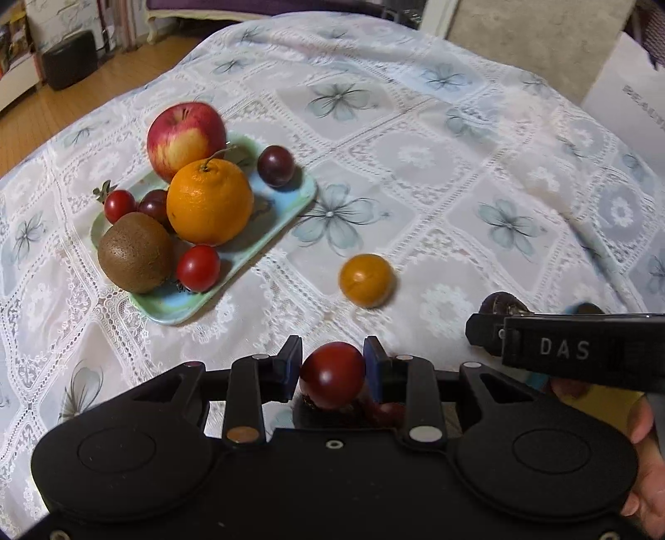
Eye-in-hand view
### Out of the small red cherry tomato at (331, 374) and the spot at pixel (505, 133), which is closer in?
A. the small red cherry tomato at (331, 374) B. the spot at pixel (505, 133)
A. the small red cherry tomato at (331, 374)

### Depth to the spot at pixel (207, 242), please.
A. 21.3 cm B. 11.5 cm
A. 21.3 cm

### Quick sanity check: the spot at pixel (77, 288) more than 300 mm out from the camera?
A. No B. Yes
A. No

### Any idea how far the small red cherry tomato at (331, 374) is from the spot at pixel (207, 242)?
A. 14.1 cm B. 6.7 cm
A. 14.1 cm

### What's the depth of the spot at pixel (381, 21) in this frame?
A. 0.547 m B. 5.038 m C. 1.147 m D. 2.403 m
A. 0.547 m

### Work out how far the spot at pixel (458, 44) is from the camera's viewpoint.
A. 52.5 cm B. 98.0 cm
A. 52.5 cm

